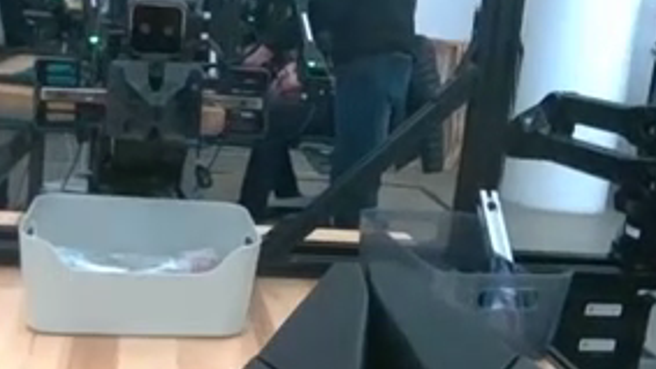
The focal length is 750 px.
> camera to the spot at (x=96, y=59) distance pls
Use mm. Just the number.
604
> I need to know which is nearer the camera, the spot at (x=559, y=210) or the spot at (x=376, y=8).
spot at (x=376, y=8)
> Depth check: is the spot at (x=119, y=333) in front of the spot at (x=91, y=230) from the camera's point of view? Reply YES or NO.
YES.
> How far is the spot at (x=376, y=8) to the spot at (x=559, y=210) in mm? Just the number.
2879
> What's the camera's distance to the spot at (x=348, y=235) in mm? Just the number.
887
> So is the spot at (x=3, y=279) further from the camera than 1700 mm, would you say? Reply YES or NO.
NO.
